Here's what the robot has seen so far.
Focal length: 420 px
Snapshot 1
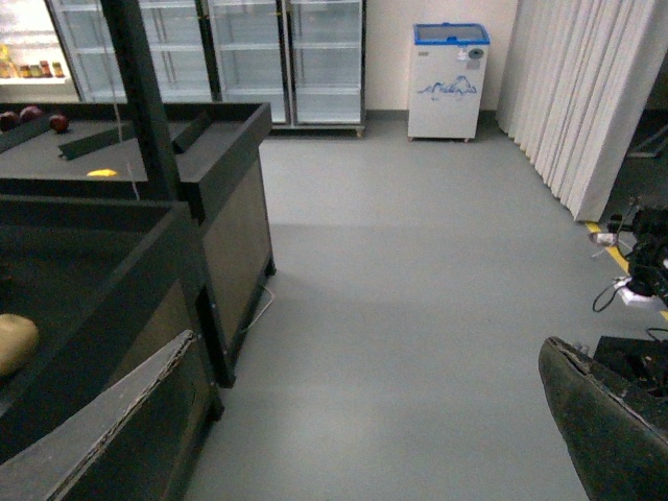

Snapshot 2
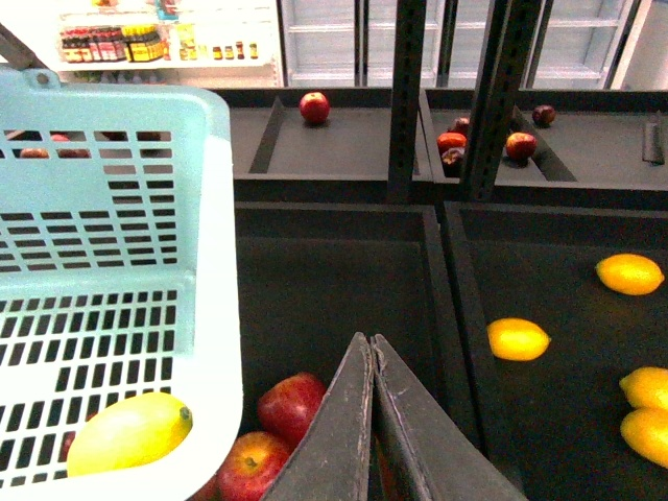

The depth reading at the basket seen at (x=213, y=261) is 8.5 inches.
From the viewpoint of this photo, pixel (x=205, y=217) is 9.4 inches away.
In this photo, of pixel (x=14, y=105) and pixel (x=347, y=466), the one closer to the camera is pixel (x=347, y=466).
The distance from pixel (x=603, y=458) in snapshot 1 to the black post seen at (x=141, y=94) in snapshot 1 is 37.4 inches.
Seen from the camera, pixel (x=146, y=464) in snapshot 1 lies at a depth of 3.1 inches.
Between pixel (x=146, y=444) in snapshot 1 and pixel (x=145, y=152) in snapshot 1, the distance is 36.6 inches.
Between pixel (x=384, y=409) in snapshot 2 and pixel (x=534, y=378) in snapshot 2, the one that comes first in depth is pixel (x=384, y=409) in snapshot 2.
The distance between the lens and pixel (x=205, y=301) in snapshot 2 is 7.9 inches.
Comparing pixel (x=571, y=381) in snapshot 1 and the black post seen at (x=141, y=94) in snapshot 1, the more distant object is the black post seen at (x=141, y=94) in snapshot 1.
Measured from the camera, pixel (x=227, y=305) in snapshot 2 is 7.8 inches away.
